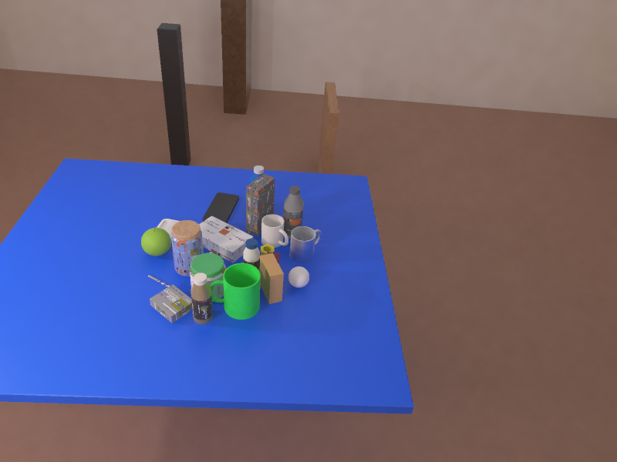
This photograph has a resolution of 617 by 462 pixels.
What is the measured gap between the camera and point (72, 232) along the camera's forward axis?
4.795 feet

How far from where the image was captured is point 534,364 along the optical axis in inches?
80.94

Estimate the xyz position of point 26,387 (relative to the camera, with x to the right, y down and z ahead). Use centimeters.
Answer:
(-59.5, 33.1, 105.3)

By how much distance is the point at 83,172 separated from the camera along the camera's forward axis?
5.632 ft

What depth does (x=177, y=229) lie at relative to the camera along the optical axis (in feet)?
4.227

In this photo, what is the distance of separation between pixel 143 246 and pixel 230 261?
0.241 m

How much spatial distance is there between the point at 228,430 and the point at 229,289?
769 millimetres

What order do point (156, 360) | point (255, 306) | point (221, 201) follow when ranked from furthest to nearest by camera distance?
point (221, 201)
point (255, 306)
point (156, 360)

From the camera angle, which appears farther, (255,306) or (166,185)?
(166,185)

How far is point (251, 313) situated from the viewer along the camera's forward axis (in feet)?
4.087

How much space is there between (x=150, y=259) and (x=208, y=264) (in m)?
0.242

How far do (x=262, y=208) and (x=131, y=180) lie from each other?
531 millimetres

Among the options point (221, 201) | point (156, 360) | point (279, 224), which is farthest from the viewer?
point (221, 201)

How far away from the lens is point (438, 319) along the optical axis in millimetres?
2213

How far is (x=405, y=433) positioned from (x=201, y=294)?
1.018 metres

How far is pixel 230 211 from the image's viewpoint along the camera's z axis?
5.212ft

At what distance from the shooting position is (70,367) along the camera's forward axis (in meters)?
1.099

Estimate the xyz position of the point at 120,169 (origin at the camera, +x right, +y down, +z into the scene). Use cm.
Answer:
(-65.9, -21.8, 175.0)

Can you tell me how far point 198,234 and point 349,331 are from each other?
0.459 meters

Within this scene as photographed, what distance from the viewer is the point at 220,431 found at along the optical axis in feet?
5.644

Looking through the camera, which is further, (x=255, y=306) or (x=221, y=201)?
(x=221, y=201)

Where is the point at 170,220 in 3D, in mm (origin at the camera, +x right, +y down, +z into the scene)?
(-420, -32, 1523)

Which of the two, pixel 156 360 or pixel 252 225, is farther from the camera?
pixel 252 225
